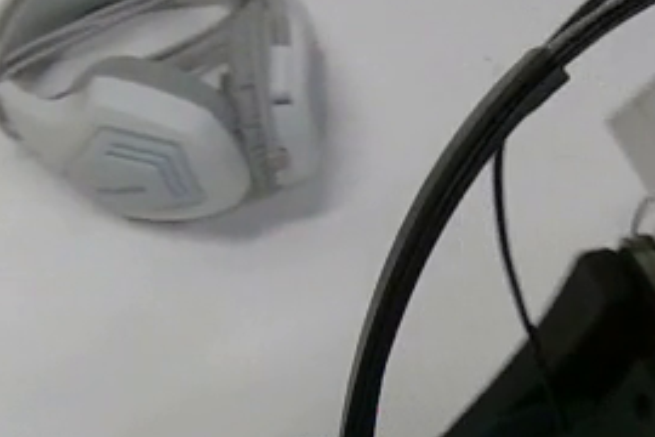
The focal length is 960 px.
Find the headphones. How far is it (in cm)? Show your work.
Position in the image: (195, 125)
Opposite edges: (12, 136), (305, 20)
Apparent size = √((305 − 12)² + (136 − 20)²) = 315 px
Physical size ≈ 17.9 cm
Depth = focal length × physical size ÷ apparent size = 960 × 17.9 ÷ 315 = 54.6 cm
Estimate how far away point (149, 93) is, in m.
0.496
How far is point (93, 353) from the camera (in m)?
0.532
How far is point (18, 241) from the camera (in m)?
0.556
